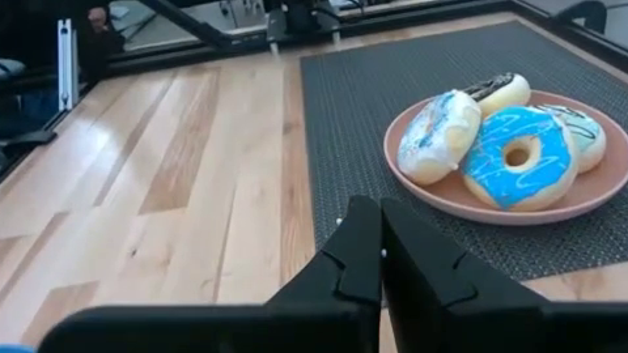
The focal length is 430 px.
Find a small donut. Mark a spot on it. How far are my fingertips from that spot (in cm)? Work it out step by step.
Where the fingertips would meet: at (379, 213), depth ≈ 10.9 cm
Small donut: at (521, 162), depth ≈ 31.4 cm
Forward = object depth − fingertip depth = 31.4 − 10.9 = 20.5 cm
Right of the fingertips ≈ 12.5 cm
Down from the fingertips ≈ -0.3 cm
Total distance = √(forward² + right² + down²) = √(20.5² + 12.5² + (-0.3)²) = 24.0 cm
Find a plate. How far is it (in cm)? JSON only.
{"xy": [602, 182], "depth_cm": 30.5}
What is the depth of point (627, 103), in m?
0.423
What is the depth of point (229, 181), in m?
0.411
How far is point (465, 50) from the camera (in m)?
0.605
